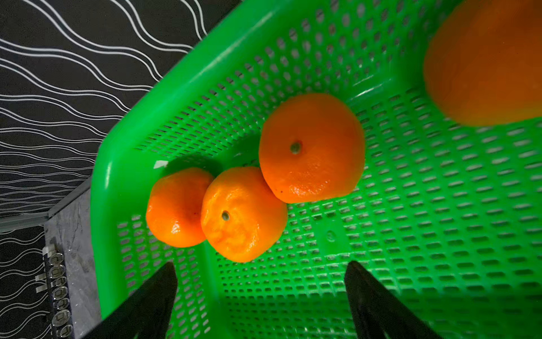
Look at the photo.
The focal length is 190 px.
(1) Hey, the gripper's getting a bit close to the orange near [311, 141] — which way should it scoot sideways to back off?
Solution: Left
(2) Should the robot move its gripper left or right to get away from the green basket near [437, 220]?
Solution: Left
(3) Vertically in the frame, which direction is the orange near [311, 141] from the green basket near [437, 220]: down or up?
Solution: Up
